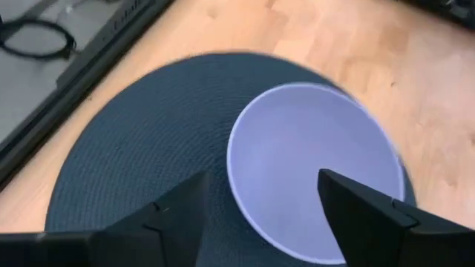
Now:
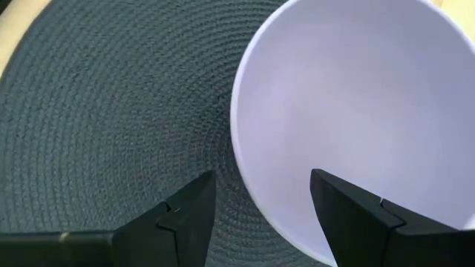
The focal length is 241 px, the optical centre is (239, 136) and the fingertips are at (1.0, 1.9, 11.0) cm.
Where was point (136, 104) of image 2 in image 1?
[159, 166]
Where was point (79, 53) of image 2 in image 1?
[122, 134]
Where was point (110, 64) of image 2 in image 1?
[142, 140]
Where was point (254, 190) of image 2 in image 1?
[252, 218]
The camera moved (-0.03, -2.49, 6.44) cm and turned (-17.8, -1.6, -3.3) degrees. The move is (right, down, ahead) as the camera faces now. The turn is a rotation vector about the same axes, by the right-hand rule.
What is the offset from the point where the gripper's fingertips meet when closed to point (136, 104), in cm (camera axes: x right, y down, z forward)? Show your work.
Same point in image 1: (159, 166)
Lens distortion: small
With the camera's turn undone = (159, 166) rotated by (17.8, 1.6, 3.3) degrees = (166, 86)
Shift in x = 166 - 136 = 30 px
Pixels from centre = 166 - 239 = -73 px
Depth = (focal length * move right - pixels from centre * move ahead) / shift = (241 * (-0.03) - (-73) * 6.44) / 30 = (-7.23 - (-470.12)) / 30 = 462.89 / 30 = 15.4 cm
Right of the camera = (x - centre x) * depth / focal length = (136 - 239) * 15.4 / 241 = -6.6 cm
Down from the camera = (y - centre y) * depth / focal length = (104 - 136) * 15.4 / 241 = -2.0 cm
From the fingertips = (right, down, depth) - fingertips = (-6.6, -2.0, 15.4) - (1.0, 1.9, 11.0) = (-7.6, -3.9, 4.4) cm
Between the fingers? no
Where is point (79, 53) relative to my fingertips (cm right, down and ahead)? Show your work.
Same point in image 1: (122, 134)
Lens distortion: small
With the camera's turn undone = (122, 134) rotated by (17.8, 1.6, 3.3) degrees = (126, 50)
Shift in x = 126 - 79 = 47 px
Pixels from centre = 126 - 239 = -113 px
Depth = (focal length * move right - pixels from centre * move ahead) / shift = (241 * (-0.03) - (-113) * 6.44) / 47 = (-7.23 - (-727.72)) / 47 = 720.49 / 47 = 15.3 cm
Right of the camera = (x - centre x) * depth / focal length = (79 - 239) * 15.3 / 241 = -10.2 cm
Down from the camera = (y - centre y) * depth / focal length = (53 - 136) * 15.3 / 241 = -5.3 cm
From the fingertips = (right, down, depth) - fingertips = (-10.2, -5.3, 15.3) - (1.0, 1.9, 11.0) = (-11.2, -7.2, 4.3) cm
Between the fingers? no
